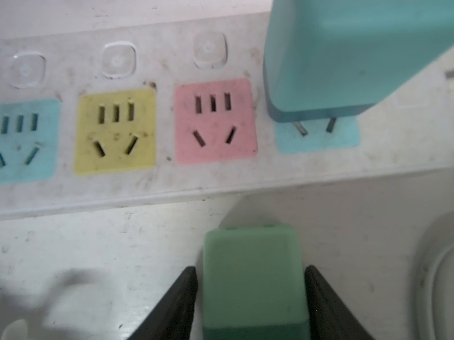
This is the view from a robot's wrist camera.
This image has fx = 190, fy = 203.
Input: Would you mind estimating how wide the pink socket at [215, 119] is?
Output: About 3.4 cm
Input: Give me the depth of the boxy green plug at [252, 279].
Output: About 7.6 cm
Input: Calculate the distance from the pink socket at [215, 119] to the boxy green plug at [252, 279].
Output: About 6.3 cm
